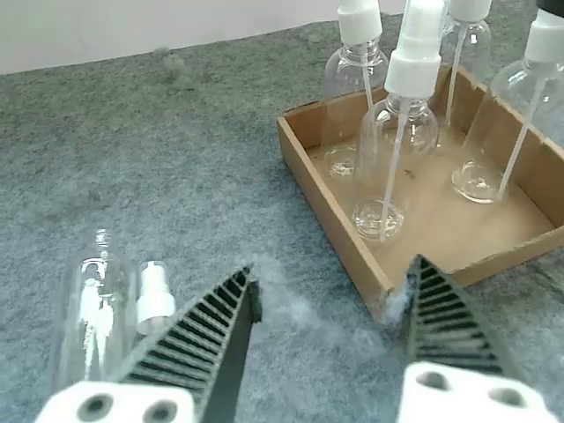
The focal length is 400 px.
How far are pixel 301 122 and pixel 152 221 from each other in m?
0.13

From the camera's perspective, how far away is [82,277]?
0.26 m

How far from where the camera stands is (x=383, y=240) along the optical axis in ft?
0.87

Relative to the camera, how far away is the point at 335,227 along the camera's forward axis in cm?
24.4

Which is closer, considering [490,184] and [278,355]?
[278,355]

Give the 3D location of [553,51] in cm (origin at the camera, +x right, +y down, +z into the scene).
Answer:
(13.7, -8.0, 19.9)

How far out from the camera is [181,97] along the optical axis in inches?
14.73

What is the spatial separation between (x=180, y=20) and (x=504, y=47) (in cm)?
32.9

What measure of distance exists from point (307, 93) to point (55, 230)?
0.24 metres

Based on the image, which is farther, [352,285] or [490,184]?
[490,184]

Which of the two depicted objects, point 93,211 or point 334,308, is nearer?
point 334,308

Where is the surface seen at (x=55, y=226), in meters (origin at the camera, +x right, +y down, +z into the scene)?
(-0.162, 0.011, 0.288)

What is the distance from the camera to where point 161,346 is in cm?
9.3

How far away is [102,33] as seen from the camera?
40.2cm

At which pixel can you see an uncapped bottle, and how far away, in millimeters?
(87,307), 248 millimeters

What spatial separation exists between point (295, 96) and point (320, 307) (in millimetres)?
207

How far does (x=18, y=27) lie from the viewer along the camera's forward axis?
15.07 inches

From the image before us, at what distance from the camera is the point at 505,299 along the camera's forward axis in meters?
0.24
